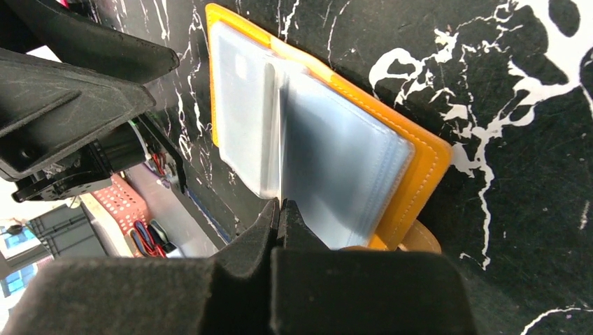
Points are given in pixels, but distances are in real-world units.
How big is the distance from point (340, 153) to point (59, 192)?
0.367 meters

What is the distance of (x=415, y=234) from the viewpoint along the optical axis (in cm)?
13.1

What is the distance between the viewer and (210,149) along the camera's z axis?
0.278 metres

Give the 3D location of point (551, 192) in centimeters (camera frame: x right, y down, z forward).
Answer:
(7.6, 0.6, 9.0)

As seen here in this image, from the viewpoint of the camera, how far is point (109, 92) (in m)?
0.161

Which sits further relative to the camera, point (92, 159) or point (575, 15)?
point (92, 159)

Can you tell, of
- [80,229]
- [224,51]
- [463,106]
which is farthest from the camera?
[80,229]

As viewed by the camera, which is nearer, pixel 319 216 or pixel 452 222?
pixel 452 222

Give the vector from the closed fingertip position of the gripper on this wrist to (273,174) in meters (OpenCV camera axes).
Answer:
(-0.006, -0.015, 0.033)

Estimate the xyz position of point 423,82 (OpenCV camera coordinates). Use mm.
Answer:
(44, -31, 105)

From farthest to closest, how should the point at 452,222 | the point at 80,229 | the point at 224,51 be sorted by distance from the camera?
the point at 80,229
the point at 224,51
the point at 452,222

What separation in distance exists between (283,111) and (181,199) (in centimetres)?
34.6

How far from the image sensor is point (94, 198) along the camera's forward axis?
745 mm

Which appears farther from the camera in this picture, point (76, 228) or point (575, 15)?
point (76, 228)

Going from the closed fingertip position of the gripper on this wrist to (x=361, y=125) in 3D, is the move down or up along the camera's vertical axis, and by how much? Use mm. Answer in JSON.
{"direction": "up", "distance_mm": 35}

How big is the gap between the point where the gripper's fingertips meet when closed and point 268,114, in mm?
49

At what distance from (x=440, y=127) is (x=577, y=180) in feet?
0.132

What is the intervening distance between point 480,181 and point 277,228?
0.237 ft

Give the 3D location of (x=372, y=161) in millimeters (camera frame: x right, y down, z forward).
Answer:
(30, -4, 119)

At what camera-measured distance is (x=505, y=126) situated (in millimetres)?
92

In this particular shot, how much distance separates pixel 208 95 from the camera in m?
0.233

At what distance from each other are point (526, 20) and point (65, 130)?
20.8 cm

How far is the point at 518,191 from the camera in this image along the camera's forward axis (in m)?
0.096

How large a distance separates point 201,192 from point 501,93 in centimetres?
33.6

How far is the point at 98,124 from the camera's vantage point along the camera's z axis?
16.8cm

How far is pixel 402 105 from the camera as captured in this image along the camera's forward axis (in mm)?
115

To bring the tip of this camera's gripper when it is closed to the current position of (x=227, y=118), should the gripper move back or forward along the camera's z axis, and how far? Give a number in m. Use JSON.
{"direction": "forward", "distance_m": 0.042}
